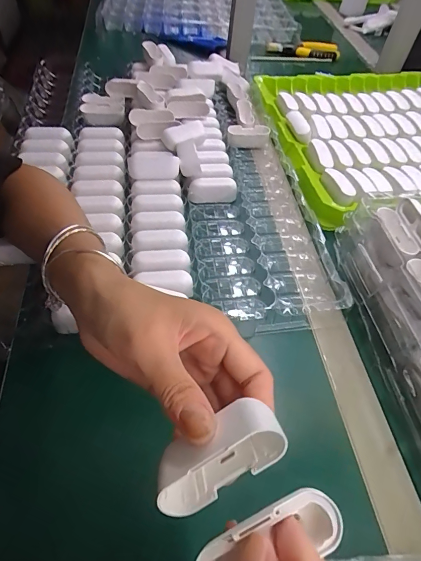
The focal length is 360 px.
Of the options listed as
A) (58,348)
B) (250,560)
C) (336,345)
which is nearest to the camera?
(250,560)

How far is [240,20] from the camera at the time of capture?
686mm

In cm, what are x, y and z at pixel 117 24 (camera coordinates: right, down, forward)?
(-21.2, -58.3, 81.3)

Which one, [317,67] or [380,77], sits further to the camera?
[317,67]

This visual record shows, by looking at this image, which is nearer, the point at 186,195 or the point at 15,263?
the point at 15,263

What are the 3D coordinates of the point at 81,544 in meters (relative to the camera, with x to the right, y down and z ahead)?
(-0.096, 0.196, 0.265)

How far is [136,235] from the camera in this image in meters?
0.398

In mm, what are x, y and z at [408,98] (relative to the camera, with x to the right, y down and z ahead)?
(350, -322, 630)

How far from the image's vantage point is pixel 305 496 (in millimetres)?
153

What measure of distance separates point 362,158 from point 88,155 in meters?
0.391

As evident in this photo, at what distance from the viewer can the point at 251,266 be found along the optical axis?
1.383ft

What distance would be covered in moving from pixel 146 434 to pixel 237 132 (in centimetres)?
45.0

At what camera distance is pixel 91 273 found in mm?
225

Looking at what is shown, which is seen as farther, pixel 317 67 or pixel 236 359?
pixel 317 67

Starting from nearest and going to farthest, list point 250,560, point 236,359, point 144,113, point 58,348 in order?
point 250,560
point 236,359
point 58,348
point 144,113

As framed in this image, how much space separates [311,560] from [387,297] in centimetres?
27.9

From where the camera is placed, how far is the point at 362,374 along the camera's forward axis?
13.87 inches

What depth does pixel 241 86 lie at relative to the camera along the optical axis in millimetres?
634

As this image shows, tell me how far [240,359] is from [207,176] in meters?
0.328

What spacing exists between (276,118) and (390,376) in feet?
1.456

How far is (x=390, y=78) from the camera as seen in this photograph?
2.333 ft

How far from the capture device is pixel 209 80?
0.600 meters

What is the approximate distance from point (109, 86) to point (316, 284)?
477 mm
